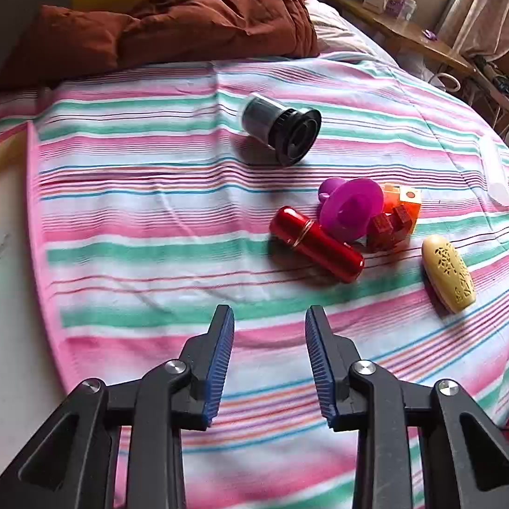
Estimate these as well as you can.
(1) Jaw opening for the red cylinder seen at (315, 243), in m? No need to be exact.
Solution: My estimate is 0.02 m.
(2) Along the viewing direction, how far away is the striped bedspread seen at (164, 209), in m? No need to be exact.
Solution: The camera is 0.20 m from the striped bedspread seen at (164, 209).
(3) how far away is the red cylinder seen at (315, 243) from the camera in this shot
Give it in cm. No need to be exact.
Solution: It's about 19 cm away.
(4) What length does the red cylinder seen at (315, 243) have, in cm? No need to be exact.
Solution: 7 cm, roughly.
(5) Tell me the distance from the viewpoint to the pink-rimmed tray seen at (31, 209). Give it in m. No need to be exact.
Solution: Its depth is about 0.14 m.
